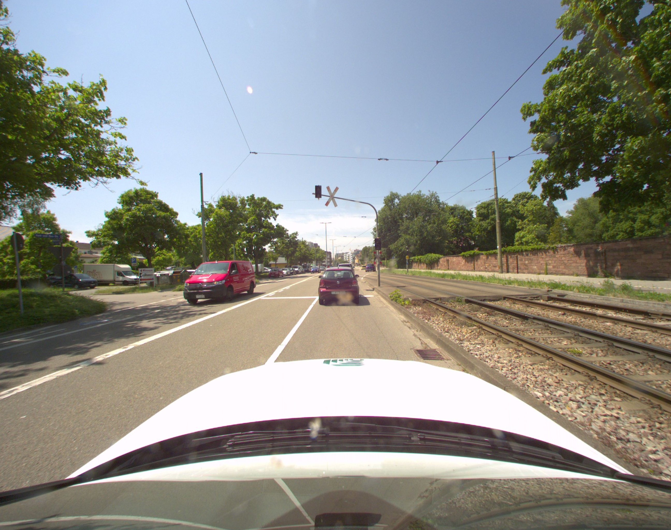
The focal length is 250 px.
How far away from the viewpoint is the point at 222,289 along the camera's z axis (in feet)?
37.8

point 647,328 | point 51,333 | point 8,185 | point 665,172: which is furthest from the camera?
point 665,172

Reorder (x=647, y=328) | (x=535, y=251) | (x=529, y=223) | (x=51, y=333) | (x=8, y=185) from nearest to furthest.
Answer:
1. (x=647, y=328)
2. (x=51, y=333)
3. (x=8, y=185)
4. (x=535, y=251)
5. (x=529, y=223)

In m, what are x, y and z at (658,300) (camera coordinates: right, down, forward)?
(8.83, 1.01, 6.97)

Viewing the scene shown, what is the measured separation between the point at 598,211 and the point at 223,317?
63.3 feet

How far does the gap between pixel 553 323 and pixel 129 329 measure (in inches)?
410

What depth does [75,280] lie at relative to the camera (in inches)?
1205

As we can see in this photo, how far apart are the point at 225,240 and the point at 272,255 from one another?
21.4m

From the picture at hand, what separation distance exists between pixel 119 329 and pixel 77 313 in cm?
478

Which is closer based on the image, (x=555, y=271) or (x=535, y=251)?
(x=555, y=271)

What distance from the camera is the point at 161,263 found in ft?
166

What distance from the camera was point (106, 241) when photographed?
2123 centimetres

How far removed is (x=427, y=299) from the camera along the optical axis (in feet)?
31.9

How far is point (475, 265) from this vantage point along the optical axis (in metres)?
27.5

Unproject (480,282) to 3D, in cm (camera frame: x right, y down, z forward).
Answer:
(868, 118, 1552)

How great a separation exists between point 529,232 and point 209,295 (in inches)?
3269

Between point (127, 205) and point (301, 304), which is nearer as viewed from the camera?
point (301, 304)

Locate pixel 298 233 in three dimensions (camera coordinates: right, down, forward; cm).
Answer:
(-985, -693, 5899)

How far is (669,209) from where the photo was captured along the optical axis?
4747 centimetres

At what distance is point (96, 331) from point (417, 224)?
51.3 m

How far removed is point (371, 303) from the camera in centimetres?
988

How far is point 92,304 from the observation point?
430 inches

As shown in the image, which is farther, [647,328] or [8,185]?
[8,185]
